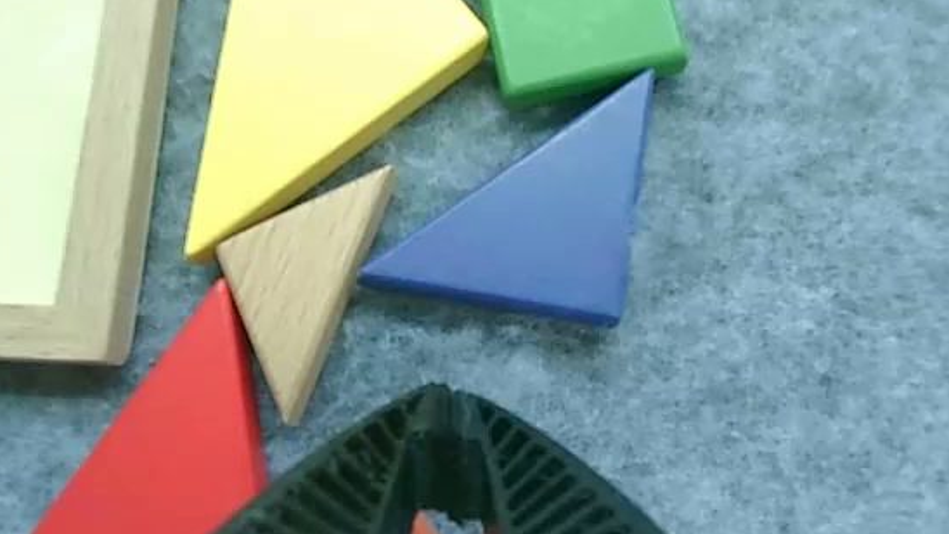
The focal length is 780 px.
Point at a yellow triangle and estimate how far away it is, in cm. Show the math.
Pixel: (348, 30)
Opposite edges: (224, 45), (443, 87)
Size in pixels = sqrt((443 - 224)^2 + (87 - 45)^2) = 223 px
Physical size: about 4.0 cm
Distance = focal length * physical size / size in pixels = 780 * 4.0 / 223 = 14.0 cm
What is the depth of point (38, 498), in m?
0.136
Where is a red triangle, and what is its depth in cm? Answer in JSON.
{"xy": [175, 467], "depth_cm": 12.9}
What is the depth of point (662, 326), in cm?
14.3
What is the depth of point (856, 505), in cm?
13.7
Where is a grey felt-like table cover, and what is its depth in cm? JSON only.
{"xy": [806, 394], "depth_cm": 14.1}
